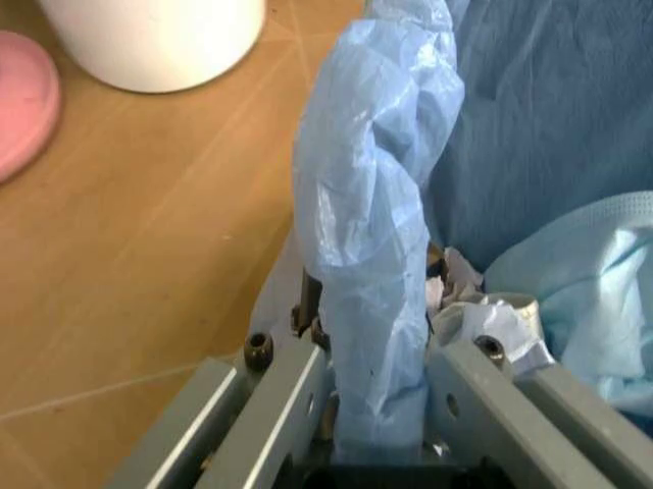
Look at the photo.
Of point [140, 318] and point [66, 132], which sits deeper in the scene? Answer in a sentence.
Comparing point [140, 318] with point [66, 132], the object at greater depth is point [66, 132].
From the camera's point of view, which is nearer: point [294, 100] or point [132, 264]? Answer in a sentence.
Depth-wise, of point [294, 100] and point [132, 264], the nearer is point [132, 264].
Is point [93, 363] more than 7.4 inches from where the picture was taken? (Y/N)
Y.
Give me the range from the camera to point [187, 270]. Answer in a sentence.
Relative to the camera, point [187, 270] sits at a depth of 16.5 inches.
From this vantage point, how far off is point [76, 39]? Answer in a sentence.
Point [76, 39] sits 18.4 inches from the camera.
